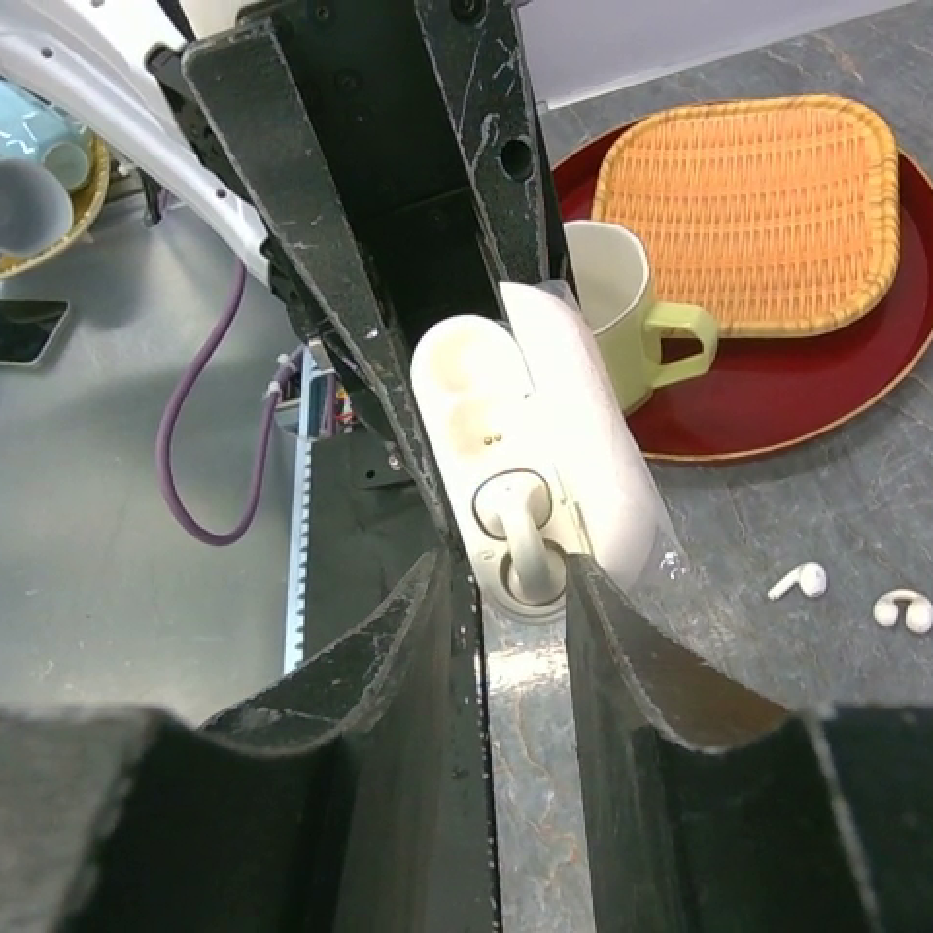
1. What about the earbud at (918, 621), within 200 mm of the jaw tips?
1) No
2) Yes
1
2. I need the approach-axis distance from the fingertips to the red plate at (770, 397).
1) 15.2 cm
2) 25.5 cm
2
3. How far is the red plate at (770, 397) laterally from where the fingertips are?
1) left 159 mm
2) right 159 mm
2
